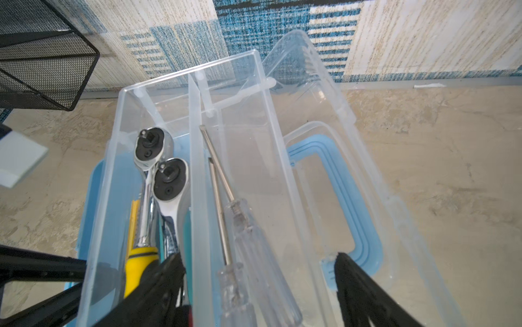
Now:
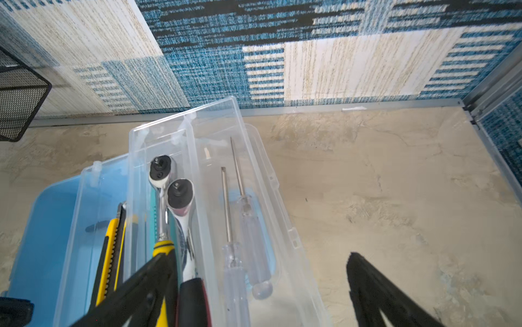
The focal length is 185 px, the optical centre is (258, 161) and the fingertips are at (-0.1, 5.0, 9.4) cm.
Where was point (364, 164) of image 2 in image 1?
[449, 150]
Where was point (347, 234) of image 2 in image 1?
[431, 228]
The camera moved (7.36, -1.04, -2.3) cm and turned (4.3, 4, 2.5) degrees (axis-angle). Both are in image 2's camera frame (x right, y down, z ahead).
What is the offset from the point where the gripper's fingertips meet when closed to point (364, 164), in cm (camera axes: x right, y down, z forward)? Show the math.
Match in image 1: (449, 150)
Lens distortion: small
With the camera's turn undone = (449, 150) rotated by (-4.3, -4, -2.5) degrees = (423, 157)
Parallax in x = 423 − 364 = 59 px
Pixels from centre = 423 − 258 = 165 px
Depth = (focal length × move right − pixels from centre × move ahead) ÷ parallax = (185 × 7.36 − 165 × (-2.3)) ÷ 59 = (1361.6 − (-379.5)) ÷ 59 = 1741.1 ÷ 59 = 29.5 cm
Right of the camera ≈ 17.0 cm
Down from the camera ≈ 0.6 cm
Offset = (right, down, depth) − fingertips = (17.0, 0.6, 29.5) − (-0.1, 5.0, 9.4) = (17.1, -4.4, 20.1) cm
Is that point where the fingertips would close? no
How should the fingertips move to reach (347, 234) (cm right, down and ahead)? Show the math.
Match in image 1: (431, 228)
Lens distortion: small
With the camera's turn undone = (431, 228) rotated by (-4.3, -4, -2.5) degrees = (415, 232)
Parallax in x = 415 − 347 = 68 px
Pixels from centre = 415 − 258 = 157 px
Depth = (focal length × move right − pixels from centre × move ahead) ÷ parallax = (185 × 7.36 − 157 × (-2.3)) ÷ 68 = (1361.6 − (-361.1)) ÷ 68 = 1722.7 ÷ 68 = 25.3 cm
Right of the camera ≈ 12.3 cm
Down from the camera ≈ 9.5 cm
Offset = (right, down, depth) − fingertips = (12.3, 9.5, 25.3) − (-0.1, 5.0, 9.4) = (12.4, 4.5, 15.9) cm
Is that point where the fingertips would close? no
